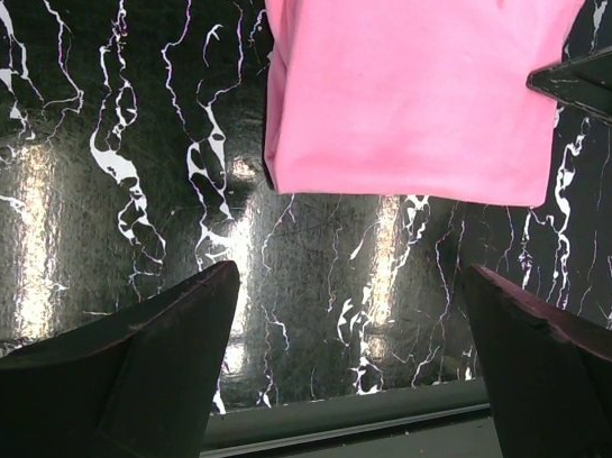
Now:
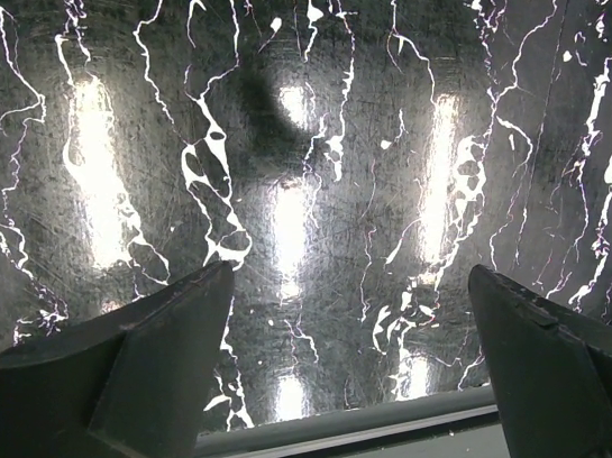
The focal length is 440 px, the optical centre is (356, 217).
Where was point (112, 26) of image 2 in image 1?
[146, 44]
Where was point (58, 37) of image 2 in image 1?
[103, 48]
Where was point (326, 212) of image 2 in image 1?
[302, 209]
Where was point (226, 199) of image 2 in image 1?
[220, 190]
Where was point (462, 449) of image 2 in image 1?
[416, 450]
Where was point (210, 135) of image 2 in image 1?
[213, 136]
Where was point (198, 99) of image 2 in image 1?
[206, 106]
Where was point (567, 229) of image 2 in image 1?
[497, 241]
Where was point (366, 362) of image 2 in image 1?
[331, 352]
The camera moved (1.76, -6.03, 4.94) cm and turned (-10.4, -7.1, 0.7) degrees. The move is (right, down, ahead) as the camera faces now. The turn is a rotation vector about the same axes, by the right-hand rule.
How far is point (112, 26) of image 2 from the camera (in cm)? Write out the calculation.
Same point in image 1: (146, 44)
Lens distortion: small
With the camera's turn undone = (146, 44) rotated by (10.4, 7.1, -0.7) degrees = (191, -42)
Parallax in x = 191 − 112 = 79 px
Pixels from centre = 191 − 356 = -165 px
Depth = (focal length × move right − pixels from centre × move ahead) ÷ parallax = (440 × 1.76 − (-165) × 4.94) ÷ 79 = (774.4 − (-815.1)) ÷ 79 = 1589.5 ÷ 79 = 20.1 cm
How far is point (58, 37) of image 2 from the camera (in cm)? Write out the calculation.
Same point in image 1: (103, 48)
Lens distortion: small
With the camera's turn undone = (103, 48) rotated by (10.4, 7.1, -0.7) degrees = (150, -34)
Parallax in x = 150 − 58 = 92 px
Pixels from centre = 150 − 356 = -206 px
Depth = (focal length × move right − pixels from centre × move ahead) ÷ parallax = (440 × 1.76 − (-206) × 4.94) ÷ 92 = (774.4 − (-1017.64)) ÷ 92 = 1792.04 ÷ 92 = 19.5 cm
